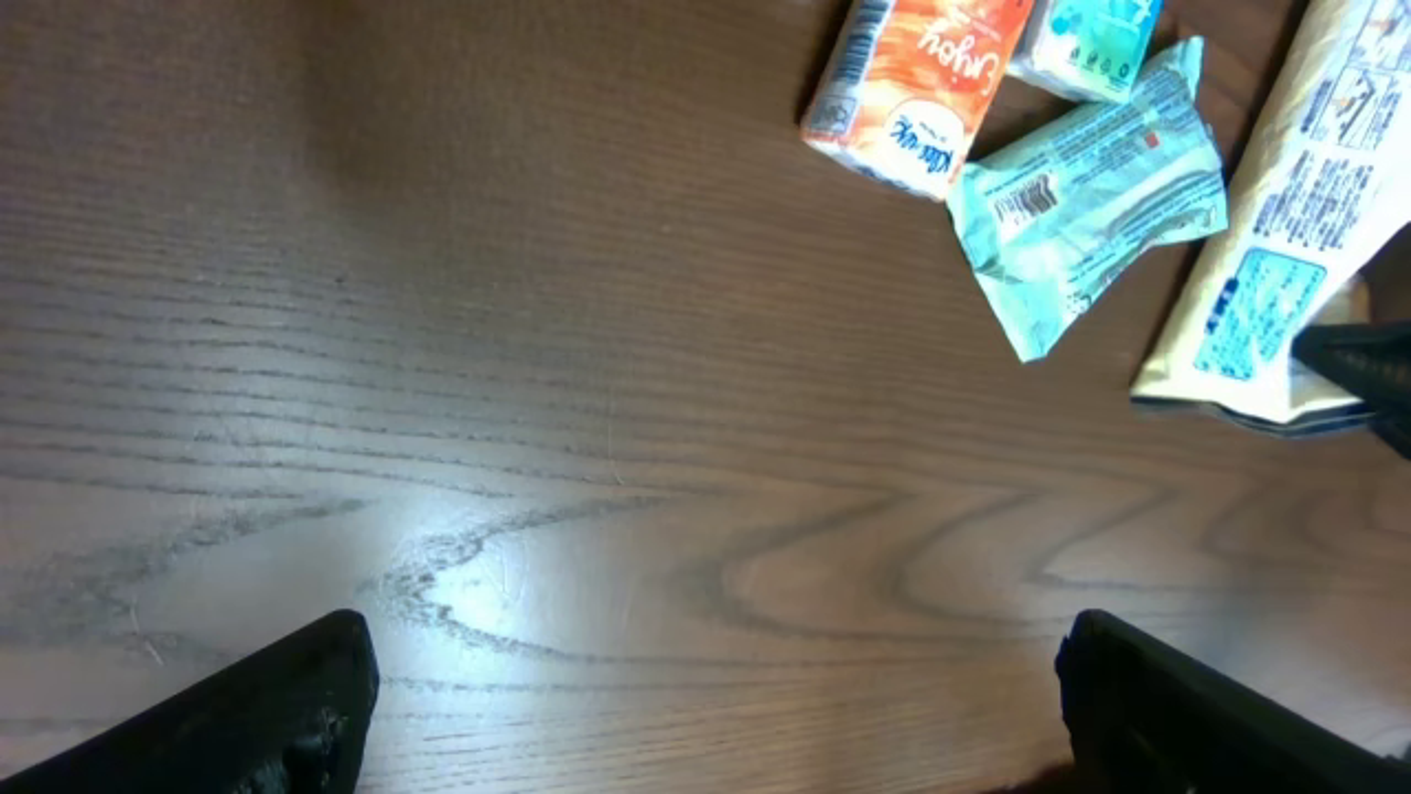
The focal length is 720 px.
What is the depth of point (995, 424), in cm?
32.8
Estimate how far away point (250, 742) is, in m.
0.071
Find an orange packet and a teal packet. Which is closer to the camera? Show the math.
Orange packet: at (922, 51), depth ≈ 21.8 cm
Teal packet: at (1094, 190), depth ≈ 26.4 cm
Compare the depths: 21.8 < 26.4
Closer: orange packet
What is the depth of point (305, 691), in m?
0.080
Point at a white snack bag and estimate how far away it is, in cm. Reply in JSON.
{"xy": [1319, 201], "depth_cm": 31.8}
